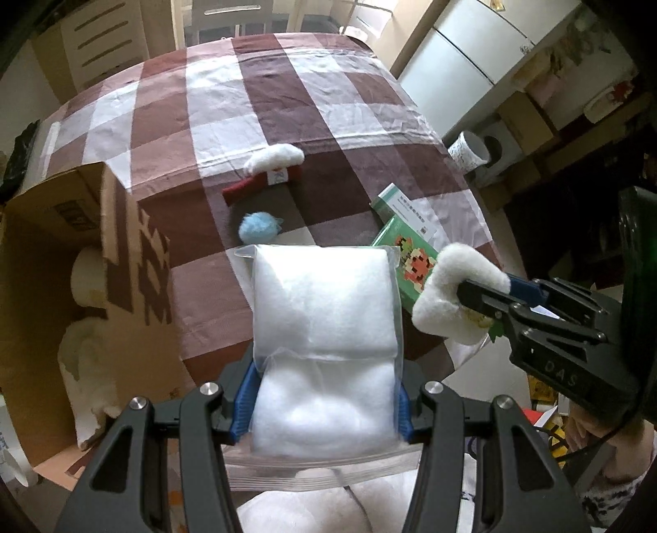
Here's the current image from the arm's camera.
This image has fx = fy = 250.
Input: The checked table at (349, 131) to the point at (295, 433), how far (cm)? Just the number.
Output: 41.1
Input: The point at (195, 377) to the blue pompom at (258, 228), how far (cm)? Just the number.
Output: 18.8
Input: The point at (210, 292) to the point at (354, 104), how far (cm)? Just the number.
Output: 39.4
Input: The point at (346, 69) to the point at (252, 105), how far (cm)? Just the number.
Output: 24.3
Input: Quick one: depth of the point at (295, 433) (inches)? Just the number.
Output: 3.1
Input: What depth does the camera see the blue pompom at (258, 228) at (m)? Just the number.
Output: 0.271
